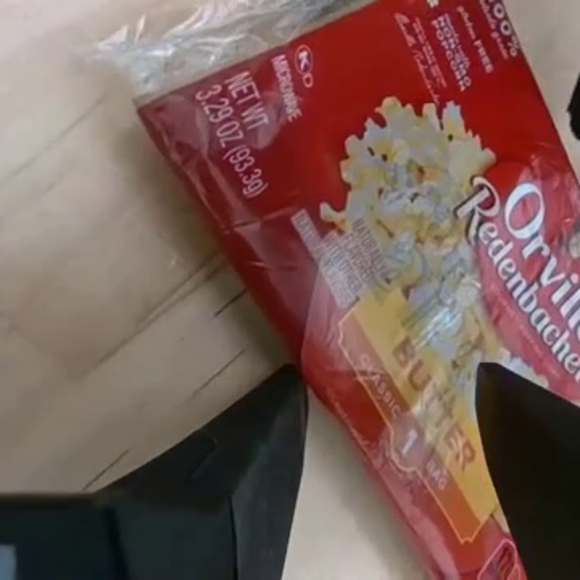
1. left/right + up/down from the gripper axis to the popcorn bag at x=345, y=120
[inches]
0.4in to the left; 2.0in up
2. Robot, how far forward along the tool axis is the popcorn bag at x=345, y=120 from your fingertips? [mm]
7mm
